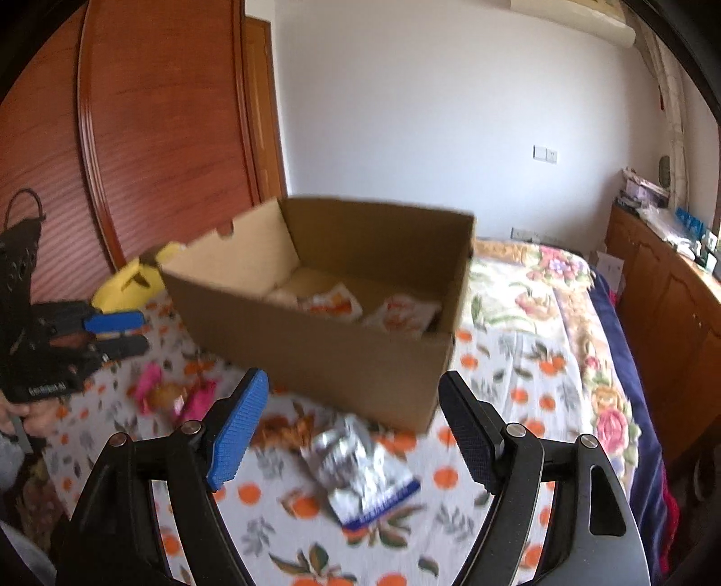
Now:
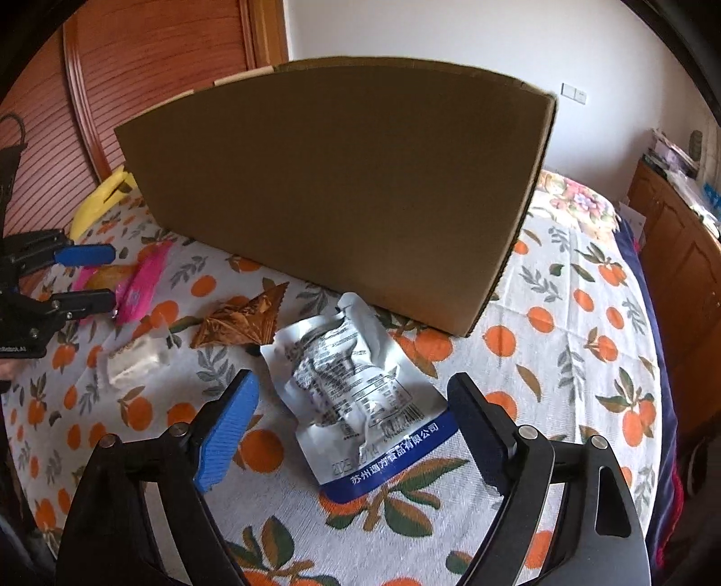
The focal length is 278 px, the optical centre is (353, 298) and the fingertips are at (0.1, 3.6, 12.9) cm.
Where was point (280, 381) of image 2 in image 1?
[314, 468]
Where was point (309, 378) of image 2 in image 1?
[332, 466]
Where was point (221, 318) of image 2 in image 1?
[273, 431]
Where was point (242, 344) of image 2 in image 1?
[287, 447]
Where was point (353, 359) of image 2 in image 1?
[356, 454]
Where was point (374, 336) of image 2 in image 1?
[367, 441]
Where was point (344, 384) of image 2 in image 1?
[352, 468]
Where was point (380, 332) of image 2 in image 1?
[371, 438]
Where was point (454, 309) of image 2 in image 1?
[416, 412]
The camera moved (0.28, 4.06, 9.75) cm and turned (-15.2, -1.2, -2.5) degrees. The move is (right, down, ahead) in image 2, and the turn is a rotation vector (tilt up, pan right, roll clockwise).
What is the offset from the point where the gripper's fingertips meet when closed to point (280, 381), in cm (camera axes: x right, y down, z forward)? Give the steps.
In image 1: (314, 468)
Lens distortion: too large to triangulate
Estimated depth ≈ 11.9 cm
Right of the camera ≈ -3.3 cm
Down from the camera ≈ 3.8 cm
Offset = (right, down, depth) − fingertips = (-3.3, 3.8, 11.9) − (0.1, 3.6, 12.9) = (-3.4, 0.2, -1.0) cm
Would the fingertips close on that exact spot? maybe
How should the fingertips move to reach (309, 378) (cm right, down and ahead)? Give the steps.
In image 1: (332, 466)
Lens distortion: too large to triangulate
Estimated depth ≈ 11.5 cm
Right of the camera = (x − centre x) × depth ÷ focal length = (309 − 353) × 11.5 ÷ 278 = -1.8 cm
Down from the camera = (y − centre y) × depth ÷ focal length = (378 − 298) × 11.5 ÷ 278 = 3.3 cm
Offset = (right, down, depth) − fingertips = (-1.8, 3.3, 11.5) − (0.1, 3.6, 12.9) = (-1.9, -0.3, -1.4) cm
Would the fingertips close on that exact spot? yes
